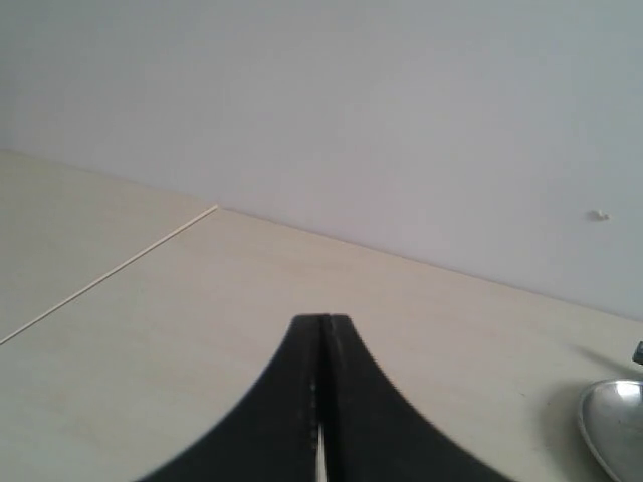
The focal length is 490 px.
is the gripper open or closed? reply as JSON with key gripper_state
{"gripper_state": "closed"}
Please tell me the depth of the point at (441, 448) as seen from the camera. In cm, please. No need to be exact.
Around 7 centimetres
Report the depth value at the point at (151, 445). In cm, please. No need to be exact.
Around 35 centimetres
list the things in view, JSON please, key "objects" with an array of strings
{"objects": ["dark gripper", "light wood-coloured surface", "shiny metal dish or bowl", "small dark item at the right edge", "thin light-coloured line or strip", "pale wall", "small light-coloured thing on the wall"]}
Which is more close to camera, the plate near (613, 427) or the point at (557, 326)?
The plate near (613, 427)
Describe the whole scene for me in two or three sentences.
A dark, pointed gripper comes in from the bottom centre over a light wood-coloured surface, with a plain pale wall behind it. A shiny metal dish or bowl is cut off by the right edge, with a small dark item just behind it. A thin light-coloured line or strip runs diagonally across the surface on the left.
